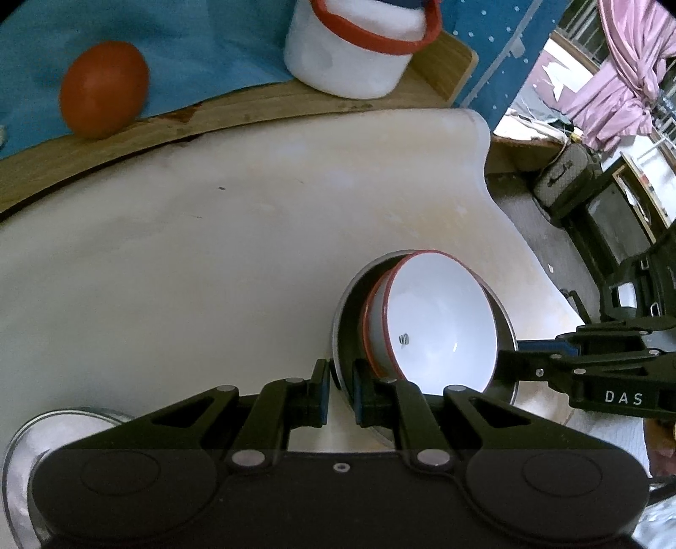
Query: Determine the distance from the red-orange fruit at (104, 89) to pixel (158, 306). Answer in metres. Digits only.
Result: 0.15
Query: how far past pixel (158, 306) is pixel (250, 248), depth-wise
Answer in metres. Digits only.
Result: 0.04
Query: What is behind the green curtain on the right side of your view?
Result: The curtain on the right is pink, not green, and there's a barred window by it.
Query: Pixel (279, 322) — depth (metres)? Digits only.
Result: 0.21
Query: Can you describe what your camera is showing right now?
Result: I see a pale tabletop with white, red-rimmed cups or bowls sitting in a metal bowl near my black gripper, while a reddish round object and another white, red-rimmed container are by a wooden edge at the back.
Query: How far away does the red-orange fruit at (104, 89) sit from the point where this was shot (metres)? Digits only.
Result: 0.13
